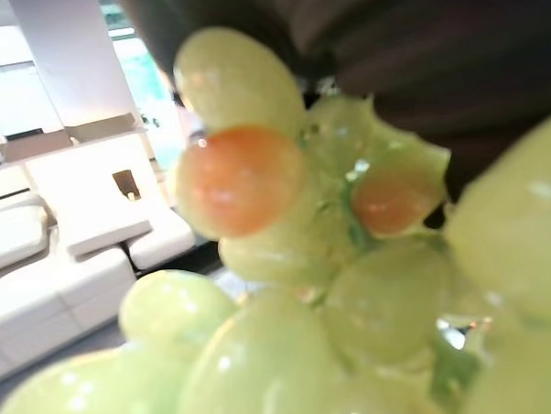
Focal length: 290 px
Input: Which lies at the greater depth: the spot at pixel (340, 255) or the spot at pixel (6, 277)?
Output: spot at pixel (6, 277)
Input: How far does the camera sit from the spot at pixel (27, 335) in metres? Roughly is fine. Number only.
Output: 1.15
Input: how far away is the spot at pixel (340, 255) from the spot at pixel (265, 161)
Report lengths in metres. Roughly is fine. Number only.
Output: 0.03
